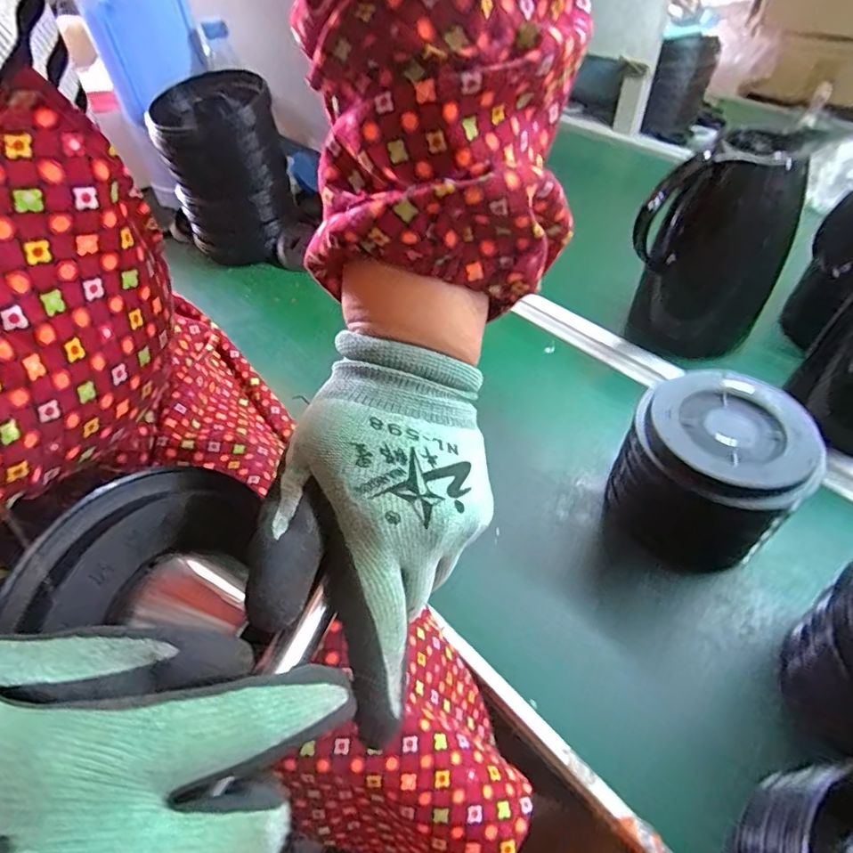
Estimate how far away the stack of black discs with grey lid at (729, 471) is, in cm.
39.6
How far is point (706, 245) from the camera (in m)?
0.488
